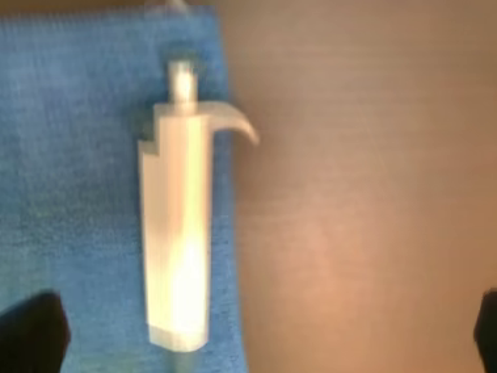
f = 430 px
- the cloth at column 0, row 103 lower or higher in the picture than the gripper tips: higher
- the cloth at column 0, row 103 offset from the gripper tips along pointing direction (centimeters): 10.8
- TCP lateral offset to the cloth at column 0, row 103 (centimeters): 12.8 left
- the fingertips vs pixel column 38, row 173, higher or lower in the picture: lower
